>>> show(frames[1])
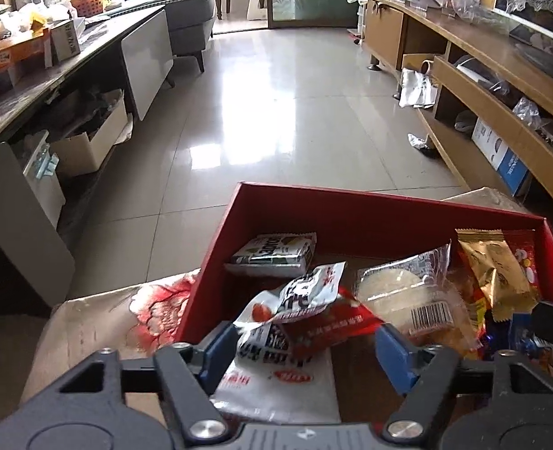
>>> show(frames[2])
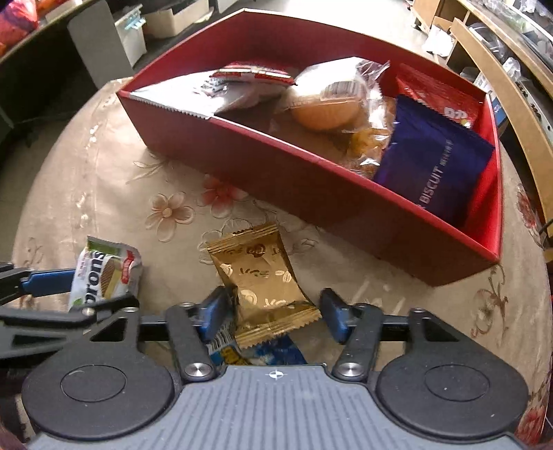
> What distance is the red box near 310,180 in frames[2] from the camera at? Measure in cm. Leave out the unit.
13.4
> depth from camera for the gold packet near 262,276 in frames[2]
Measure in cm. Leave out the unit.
13.6
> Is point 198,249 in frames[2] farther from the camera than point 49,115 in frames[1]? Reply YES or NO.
NO
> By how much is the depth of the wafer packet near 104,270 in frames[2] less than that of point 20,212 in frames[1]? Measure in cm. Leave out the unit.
23.3
